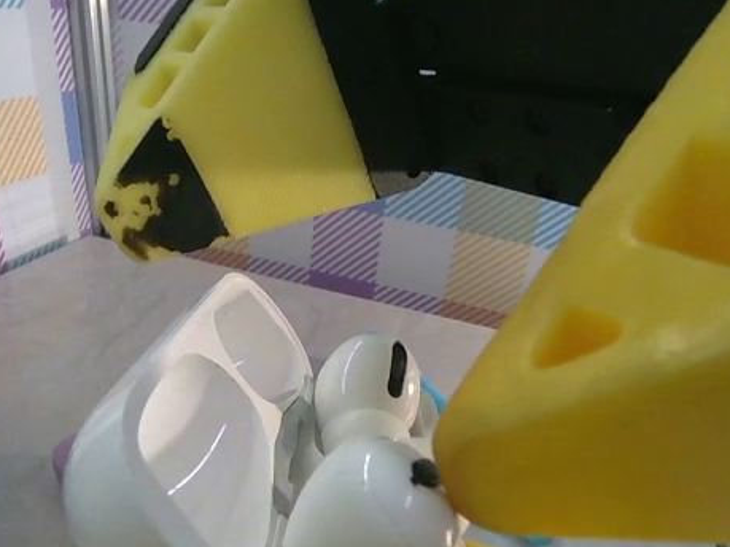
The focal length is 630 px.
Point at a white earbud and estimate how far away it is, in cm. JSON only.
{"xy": [372, 530], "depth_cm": 5.0}
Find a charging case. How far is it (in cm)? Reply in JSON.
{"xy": [178, 490], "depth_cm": 5.5}
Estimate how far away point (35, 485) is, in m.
0.410
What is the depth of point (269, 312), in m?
0.097
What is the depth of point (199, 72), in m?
0.108
